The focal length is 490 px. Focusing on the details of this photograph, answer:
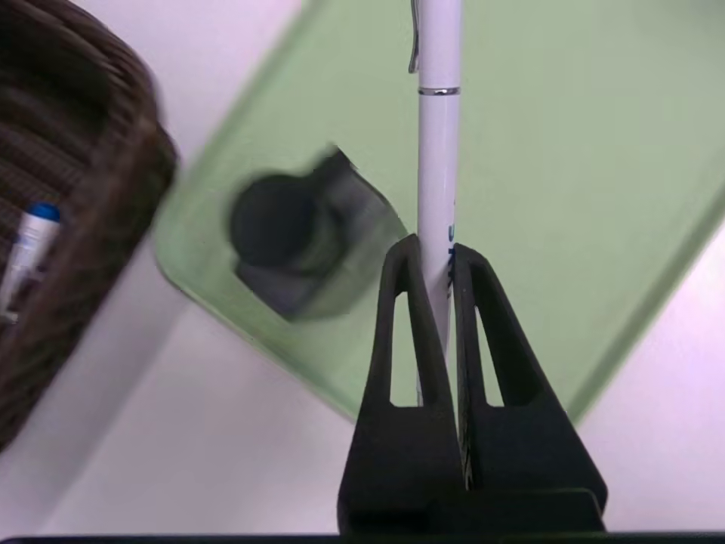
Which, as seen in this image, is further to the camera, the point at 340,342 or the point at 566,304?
the point at 340,342

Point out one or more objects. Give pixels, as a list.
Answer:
- thin white pen (439, 151)

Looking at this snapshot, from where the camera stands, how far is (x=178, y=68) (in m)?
0.319

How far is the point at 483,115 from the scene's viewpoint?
0.278 metres

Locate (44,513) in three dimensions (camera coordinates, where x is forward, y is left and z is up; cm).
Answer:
(31.3, 19.7, -15.0)

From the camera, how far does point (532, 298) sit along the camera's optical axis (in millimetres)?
267

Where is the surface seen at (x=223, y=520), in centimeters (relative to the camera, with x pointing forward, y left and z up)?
(29.3, 8.2, -14.7)

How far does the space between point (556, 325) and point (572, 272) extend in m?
0.031

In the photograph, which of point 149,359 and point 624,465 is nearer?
point 624,465

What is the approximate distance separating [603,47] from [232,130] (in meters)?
0.222

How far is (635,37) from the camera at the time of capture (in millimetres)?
265

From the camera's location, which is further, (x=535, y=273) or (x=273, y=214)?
(x=535, y=273)

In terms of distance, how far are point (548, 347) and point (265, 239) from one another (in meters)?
0.181

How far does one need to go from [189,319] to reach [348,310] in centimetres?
10.0

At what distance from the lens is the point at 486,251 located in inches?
10.75

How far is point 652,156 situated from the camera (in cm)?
26.0

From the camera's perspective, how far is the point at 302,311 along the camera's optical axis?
0.621 feet

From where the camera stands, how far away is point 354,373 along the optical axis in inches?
11.11
